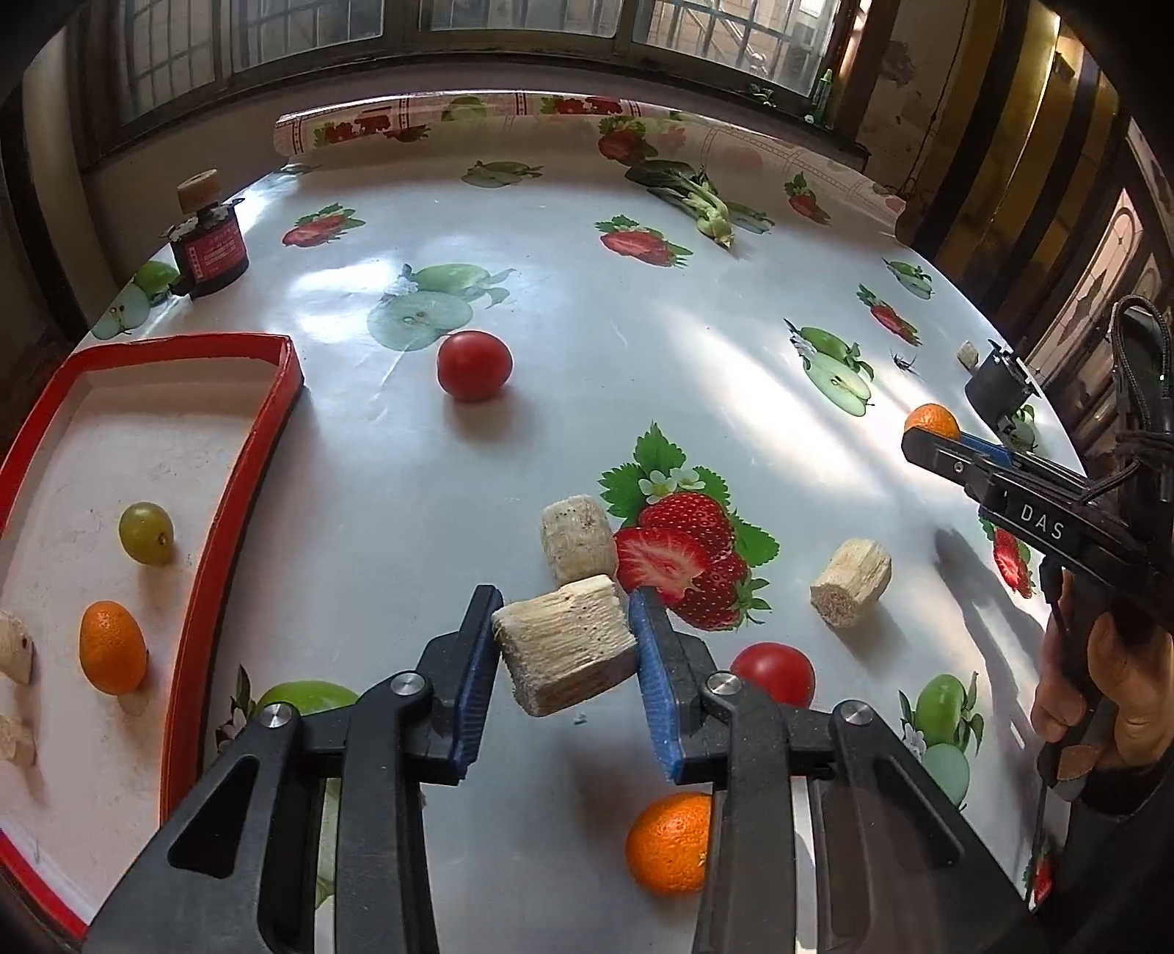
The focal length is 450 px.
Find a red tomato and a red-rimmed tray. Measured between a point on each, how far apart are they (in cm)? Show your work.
Red tomato: at (475, 362), depth ~ 18.8 cm
Red-rimmed tray: at (263, 432), depth ~ 15.4 cm
Difference in the image plane ~ 9.0 cm
Depth difference = 18.8 - 15.4 = 3.4 cm
Distance = sqrt(difference in the image plane**2 + depth difference**2) = sqrt(9.0**2 + 3.4**2) = 9.6 cm
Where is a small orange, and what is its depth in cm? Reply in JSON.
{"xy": [666, 849], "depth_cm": 9.1}
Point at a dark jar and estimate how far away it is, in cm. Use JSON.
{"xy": [210, 253], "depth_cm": 21.9}
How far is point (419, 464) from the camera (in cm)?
18.2
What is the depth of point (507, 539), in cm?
16.9
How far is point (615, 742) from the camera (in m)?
0.131
